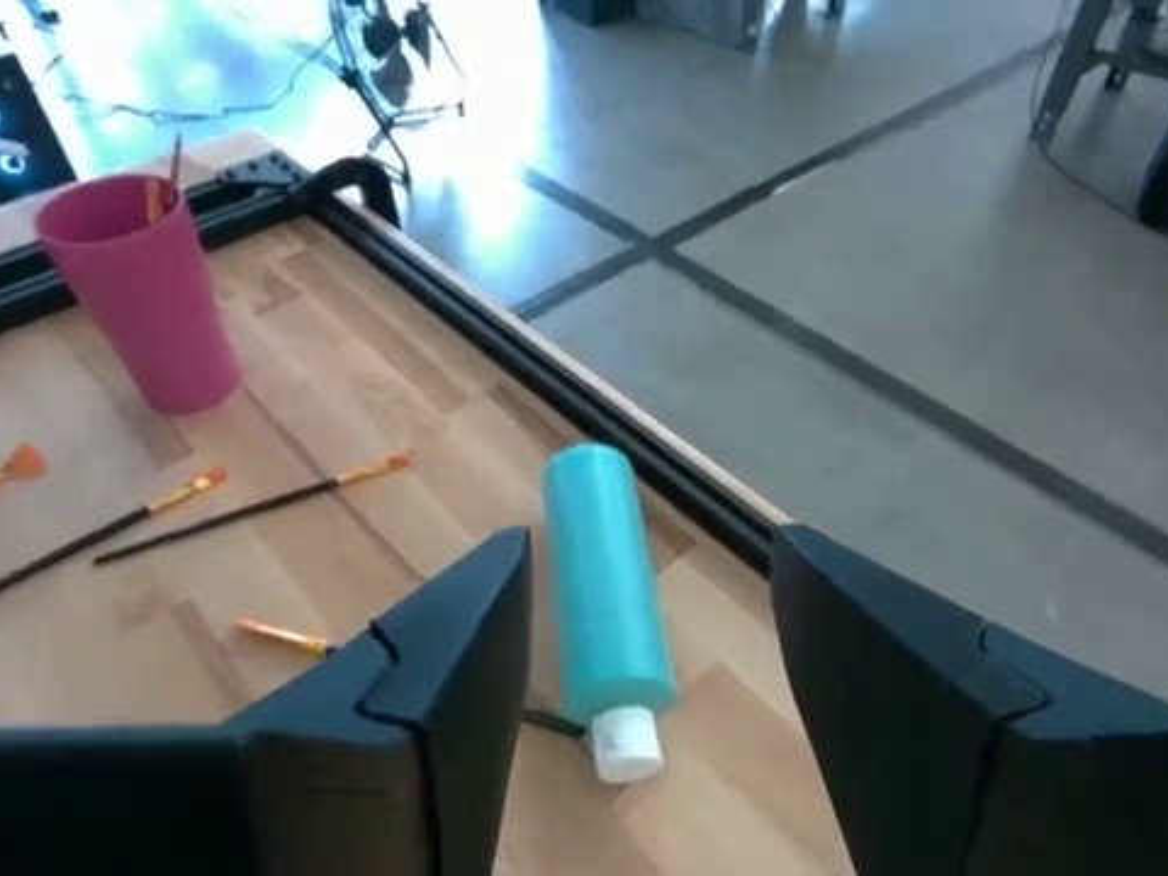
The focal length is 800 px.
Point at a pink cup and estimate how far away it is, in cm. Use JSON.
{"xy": [130, 264], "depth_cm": 41.9}
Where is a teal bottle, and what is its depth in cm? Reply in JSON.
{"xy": [616, 670], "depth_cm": 32.8}
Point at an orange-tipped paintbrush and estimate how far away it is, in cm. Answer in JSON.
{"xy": [23, 465], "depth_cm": 46.6}
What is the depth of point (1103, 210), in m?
2.24
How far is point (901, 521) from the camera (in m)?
1.49
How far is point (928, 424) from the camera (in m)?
1.67
